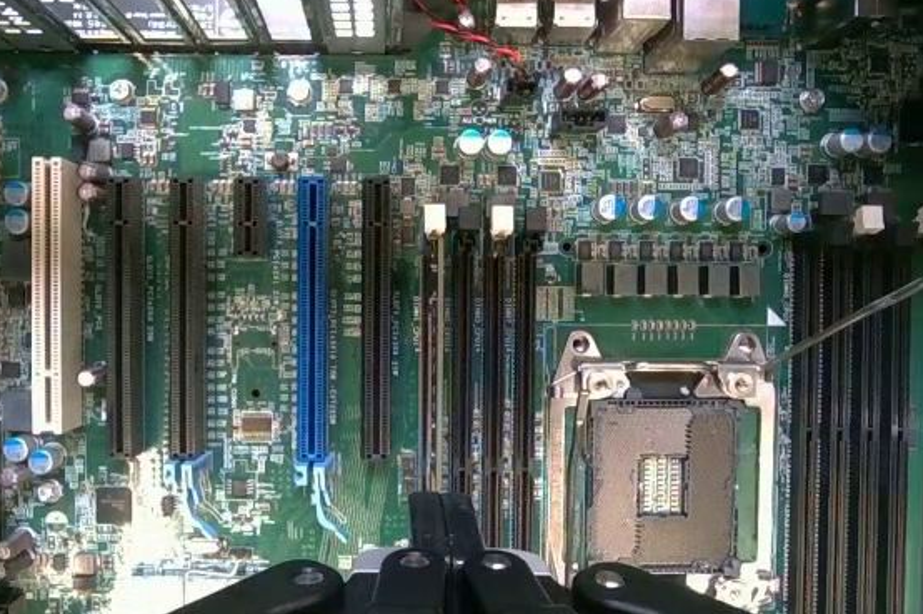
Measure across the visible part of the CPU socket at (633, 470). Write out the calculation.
True size ≈ 7.6 cm
Edges: (548, 470), (773, 470)
Apparent size = 773 − 548 = 225 px
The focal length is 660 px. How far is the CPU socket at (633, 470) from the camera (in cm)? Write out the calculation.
Distance from the camera = focal length × true size / apparent size = 660 × 7.6 / 225 = 22.3 cm
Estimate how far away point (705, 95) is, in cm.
21.7
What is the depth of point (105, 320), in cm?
21.6
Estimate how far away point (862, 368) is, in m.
0.22
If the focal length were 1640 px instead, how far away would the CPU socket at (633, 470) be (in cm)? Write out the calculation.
Distance from the camera = focal length × true size / apparent size = 1640 × 7.6 / 225 = 55.4 cm
